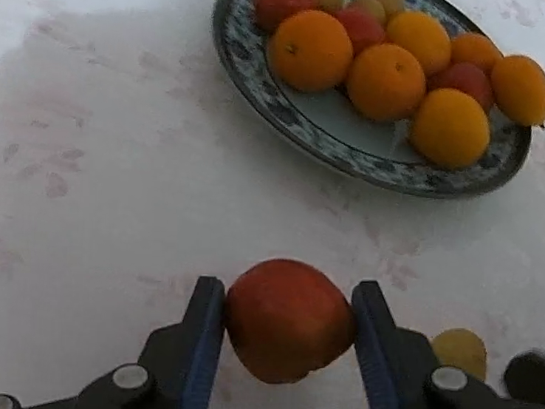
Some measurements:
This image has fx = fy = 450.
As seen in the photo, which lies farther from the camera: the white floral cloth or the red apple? the white floral cloth
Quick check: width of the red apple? about 0.031 m
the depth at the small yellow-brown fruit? about 0.136 m
